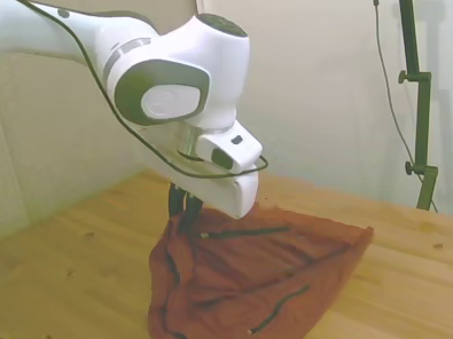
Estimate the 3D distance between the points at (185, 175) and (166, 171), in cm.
3.4
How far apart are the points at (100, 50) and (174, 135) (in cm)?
14.5
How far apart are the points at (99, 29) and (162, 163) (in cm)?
21.5
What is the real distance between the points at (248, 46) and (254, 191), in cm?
20.2
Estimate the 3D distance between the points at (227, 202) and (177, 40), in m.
0.238
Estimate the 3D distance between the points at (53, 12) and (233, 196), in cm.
32.6
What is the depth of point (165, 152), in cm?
65.3
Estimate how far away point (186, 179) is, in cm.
64.6
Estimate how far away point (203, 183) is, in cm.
63.2
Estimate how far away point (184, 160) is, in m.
0.641
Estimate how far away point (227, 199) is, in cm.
61.8
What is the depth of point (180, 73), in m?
0.505
